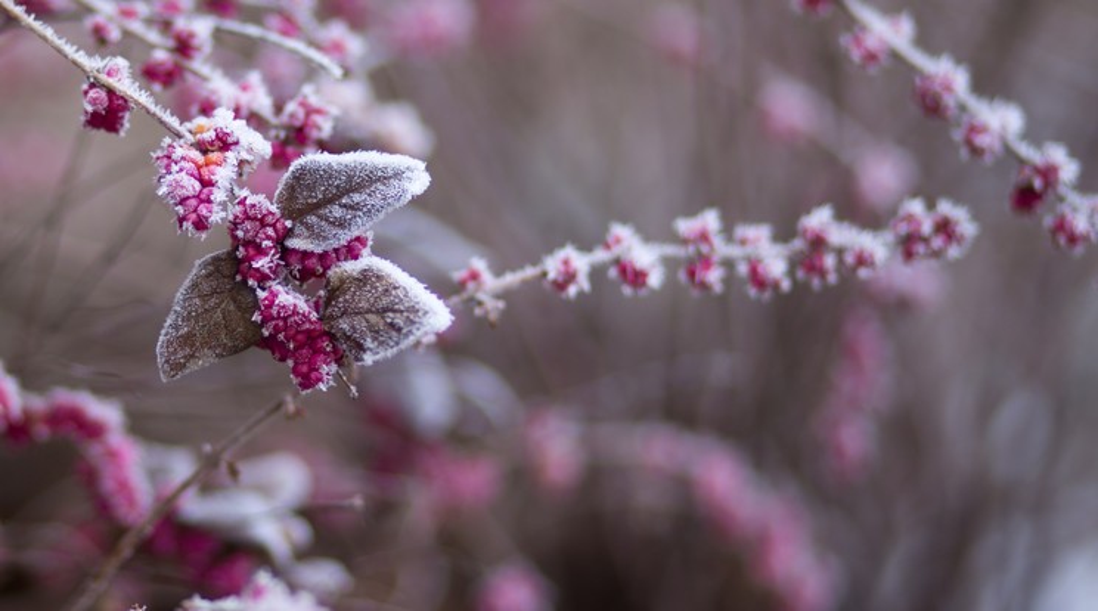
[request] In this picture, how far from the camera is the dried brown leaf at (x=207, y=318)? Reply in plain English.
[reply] The estimated depth of the dried brown leaf at (x=207, y=318) from the camera is 0.253 meters.
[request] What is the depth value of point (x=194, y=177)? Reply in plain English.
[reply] The image puts point (x=194, y=177) at a depth of 0.240 meters.
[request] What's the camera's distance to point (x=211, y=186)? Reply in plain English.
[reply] Measured from the camera, point (x=211, y=186) is 0.240 meters away.
